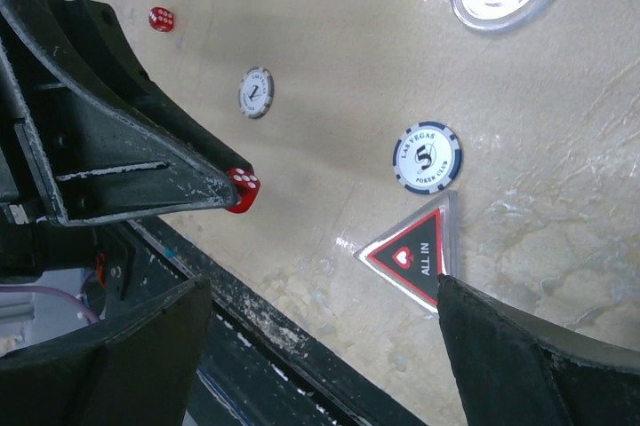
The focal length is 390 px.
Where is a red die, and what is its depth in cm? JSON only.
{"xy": [243, 177], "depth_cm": 19.4}
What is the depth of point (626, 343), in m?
0.158
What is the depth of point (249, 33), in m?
0.311
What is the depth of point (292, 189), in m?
0.282
